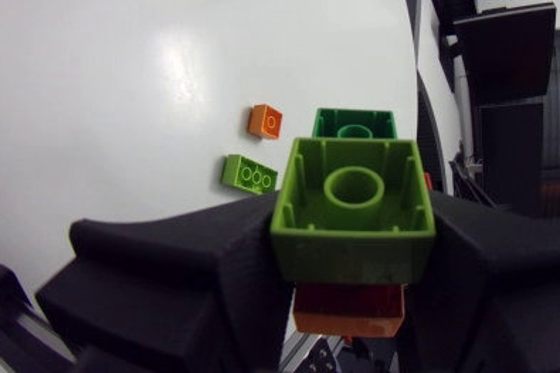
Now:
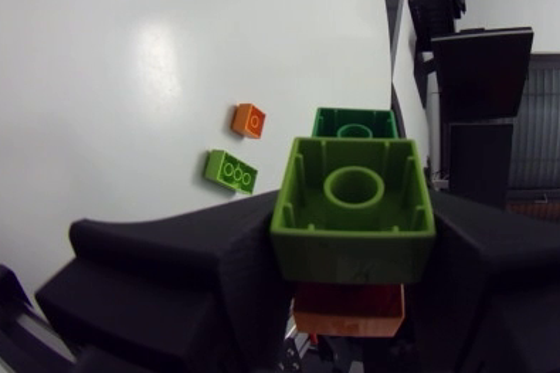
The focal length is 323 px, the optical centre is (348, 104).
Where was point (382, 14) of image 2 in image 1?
[400, 3]
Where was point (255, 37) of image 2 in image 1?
[267, 36]
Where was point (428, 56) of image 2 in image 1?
[453, 39]
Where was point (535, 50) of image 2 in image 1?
[559, 26]
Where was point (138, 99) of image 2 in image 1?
[147, 111]
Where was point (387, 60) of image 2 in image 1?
[410, 48]
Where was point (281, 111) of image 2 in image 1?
[300, 108]
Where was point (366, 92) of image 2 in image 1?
[390, 82]
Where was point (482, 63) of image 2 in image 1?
[507, 42]
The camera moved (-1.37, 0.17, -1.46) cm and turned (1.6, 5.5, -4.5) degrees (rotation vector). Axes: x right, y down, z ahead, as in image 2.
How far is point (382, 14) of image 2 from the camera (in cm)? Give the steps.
Same point in image 1: (400, 3)
Lens distortion: small
Without the rotation = (400, 3) rotated by (-1.6, -5.5, 4.5) degrees = (376, 17)
Disparity in x = 376 − 382 = -6 px, too small to triangulate
Depth ≈ 95.0 cm
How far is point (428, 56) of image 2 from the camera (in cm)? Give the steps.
Same point in image 1: (453, 39)
Lens distortion: small
Without the rotation = (453, 39) rotated by (-1.6, -5.5, 4.5) degrees = (423, 57)
Disparity in x = 423 − 428 = -5 px, too small to triangulate
Depth ≈ 158.5 cm
